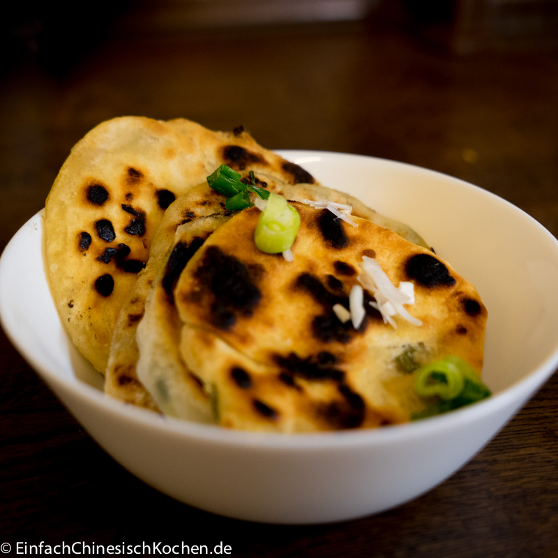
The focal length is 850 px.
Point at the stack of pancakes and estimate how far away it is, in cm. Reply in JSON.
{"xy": [234, 294], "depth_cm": 23.2}
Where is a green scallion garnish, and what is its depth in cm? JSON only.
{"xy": [448, 386], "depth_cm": 22.2}
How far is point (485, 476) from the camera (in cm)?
23.9
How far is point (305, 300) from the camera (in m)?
0.239
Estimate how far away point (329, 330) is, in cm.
23.4
